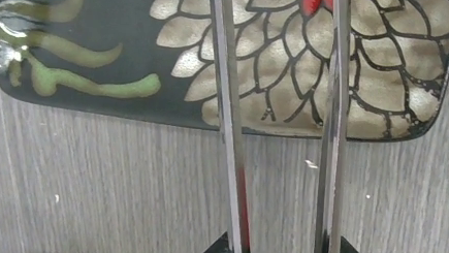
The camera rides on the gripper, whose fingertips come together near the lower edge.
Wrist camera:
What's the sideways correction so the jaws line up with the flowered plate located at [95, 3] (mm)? Left 79 millimeters
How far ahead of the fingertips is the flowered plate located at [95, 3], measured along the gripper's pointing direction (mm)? Roughly 96 millimeters
